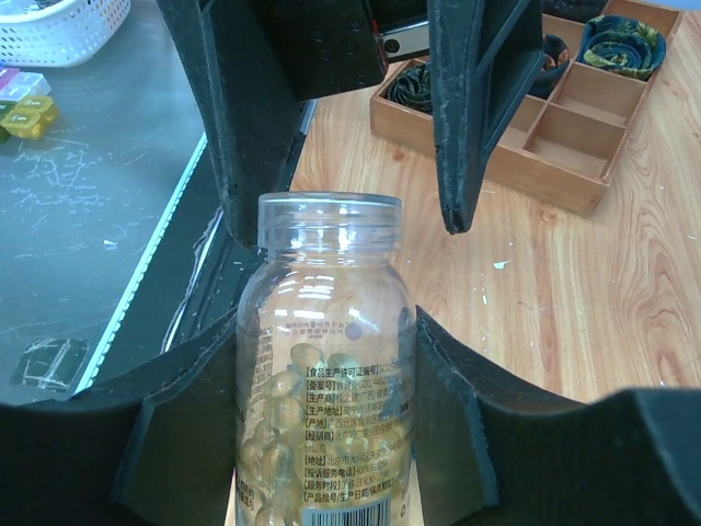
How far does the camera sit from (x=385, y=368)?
0.10 meters

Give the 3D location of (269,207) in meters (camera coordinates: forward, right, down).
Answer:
(0.110, -0.020, -0.014)

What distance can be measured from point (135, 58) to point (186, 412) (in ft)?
2.27

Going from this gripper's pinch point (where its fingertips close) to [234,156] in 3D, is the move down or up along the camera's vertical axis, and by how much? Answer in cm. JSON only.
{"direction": "up", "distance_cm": 5.1}

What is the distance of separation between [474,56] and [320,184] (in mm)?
380

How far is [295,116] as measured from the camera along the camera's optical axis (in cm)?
17.0

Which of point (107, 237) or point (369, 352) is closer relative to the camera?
point (369, 352)

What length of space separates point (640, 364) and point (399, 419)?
13.28 inches

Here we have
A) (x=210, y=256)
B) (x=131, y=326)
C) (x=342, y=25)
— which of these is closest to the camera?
(x=342, y=25)

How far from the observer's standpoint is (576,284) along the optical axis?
1.287 ft

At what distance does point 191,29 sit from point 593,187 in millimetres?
392

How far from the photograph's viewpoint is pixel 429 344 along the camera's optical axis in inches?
4.18

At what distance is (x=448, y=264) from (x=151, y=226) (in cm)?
31.1

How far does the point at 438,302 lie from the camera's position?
1.277 feet

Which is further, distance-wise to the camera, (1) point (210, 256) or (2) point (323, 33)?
(1) point (210, 256)

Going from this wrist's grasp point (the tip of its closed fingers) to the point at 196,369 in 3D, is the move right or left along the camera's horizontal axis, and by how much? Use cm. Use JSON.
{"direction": "left", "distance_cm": 2.5}

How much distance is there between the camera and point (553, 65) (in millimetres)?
477

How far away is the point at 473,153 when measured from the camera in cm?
11.0

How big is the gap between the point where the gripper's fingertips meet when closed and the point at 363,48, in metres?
0.10

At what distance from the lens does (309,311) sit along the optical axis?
102 millimetres

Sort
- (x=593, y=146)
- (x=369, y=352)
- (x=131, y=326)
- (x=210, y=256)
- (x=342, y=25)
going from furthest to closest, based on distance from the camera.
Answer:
(x=593, y=146) > (x=210, y=256) > (x=131, y=326) > (x=342, y=25) > (x=369, y=352)

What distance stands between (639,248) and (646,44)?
0.27 m

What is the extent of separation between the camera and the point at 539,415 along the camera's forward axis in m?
0.04

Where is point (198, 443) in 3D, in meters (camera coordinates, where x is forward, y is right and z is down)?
(0.090, -0.032, 0.039)

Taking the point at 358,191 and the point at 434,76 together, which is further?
the point at 358,191

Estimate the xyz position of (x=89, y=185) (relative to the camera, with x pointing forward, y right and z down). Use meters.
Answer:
(0.489, -0.299, -0.086)

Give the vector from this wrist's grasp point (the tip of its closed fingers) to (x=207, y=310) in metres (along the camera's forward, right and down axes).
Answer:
(0.248, -0.124, 0.027)
